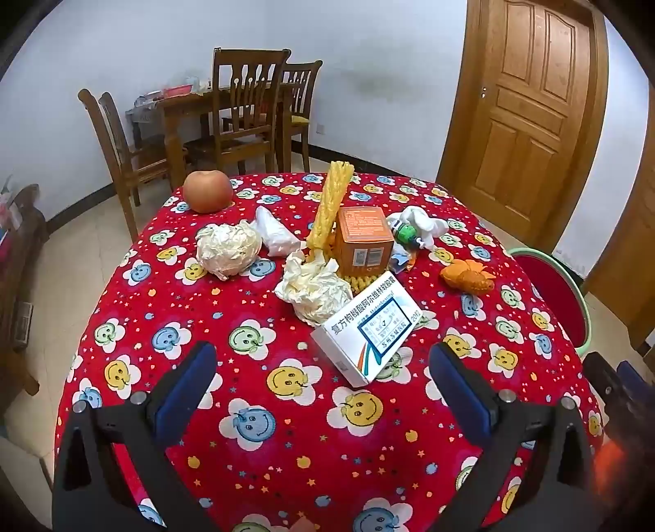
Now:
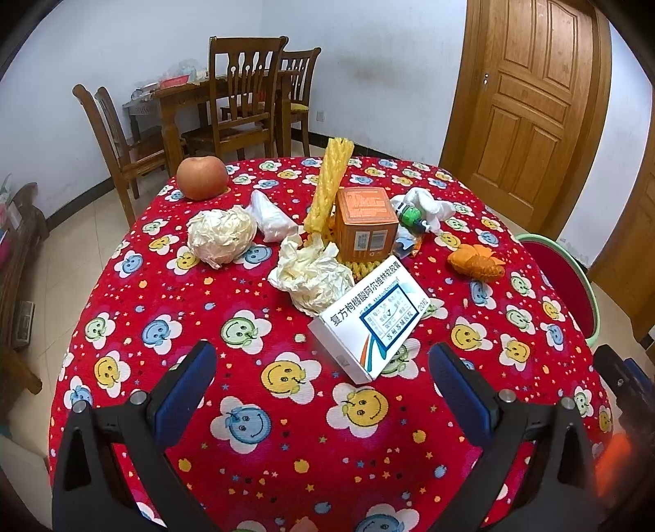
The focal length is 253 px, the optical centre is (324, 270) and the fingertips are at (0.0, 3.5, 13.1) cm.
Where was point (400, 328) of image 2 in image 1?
[394, 337]
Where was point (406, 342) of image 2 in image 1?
[399, 350]
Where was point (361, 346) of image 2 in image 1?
[358, 353]
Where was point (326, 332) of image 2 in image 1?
[327, 340]
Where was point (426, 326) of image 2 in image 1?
[418, 336]
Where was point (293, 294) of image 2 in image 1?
[296, 305]
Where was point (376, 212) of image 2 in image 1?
[373, 231]
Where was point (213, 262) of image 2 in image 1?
[221, 274]
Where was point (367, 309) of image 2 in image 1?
[364, 319]
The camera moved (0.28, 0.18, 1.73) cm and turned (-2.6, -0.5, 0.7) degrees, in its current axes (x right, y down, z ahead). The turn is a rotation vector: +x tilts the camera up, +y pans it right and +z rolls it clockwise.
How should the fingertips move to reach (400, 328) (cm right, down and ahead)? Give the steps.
In image 1: (394, 337)
Lens distortion: small
With the camera's turn undone = (394, 337) rotated by (2.6, 0.5, -0.7) degrees = (396, 324)
Disparity in x = 396 - 400 = -4 px, too small to triangulate
Depth by eye ≈ 15.8 cm
Right of the camera ≈ 5.0 cm
Down from the camera ≈ 3.8 cm
From the fingertips = (right, down, depth) - fingertips = (5.0, 3.8, 15.8) - (0.0, 3.5, 13.1) = (5.0, 0.3, 2.7) cm
If I closed now, would that point be between the fingertips? no
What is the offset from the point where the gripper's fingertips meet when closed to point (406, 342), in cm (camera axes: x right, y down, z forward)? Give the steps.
In image 1: (399, 350)
Lens distortion: small
With the camera's turn undone = (399, 350) rotated by (2.6, 0.5, -0.7) degrees = (401, 337)
Disparity in x = 401 - 406 = -5 px, too small to triangulate
Depth by eye ≈ 17.0 cm
Right of the camera ≈ 5.9 cm
Down from the camera ≈ 5.2 cm
From the fingertips = (right, down, depth) - fingertips = (5.9, 5.2, 17.0) - (0.0, 3.5, 13.1) = (5.9, 1.7, 3.9) cm
If I closed now, would that point be between the fingertips? no
